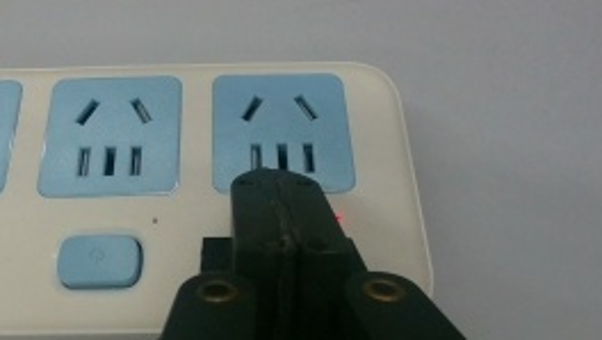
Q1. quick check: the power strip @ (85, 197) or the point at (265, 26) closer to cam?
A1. the power strip @ (85, 197)

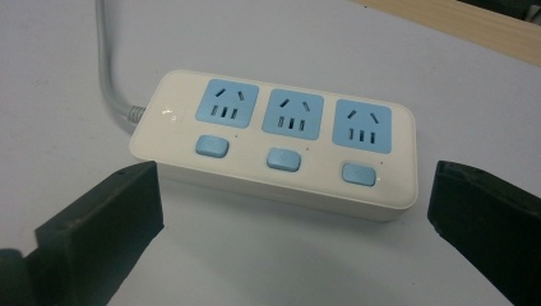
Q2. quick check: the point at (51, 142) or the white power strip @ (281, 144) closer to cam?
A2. the white power strip @ (281, 144)

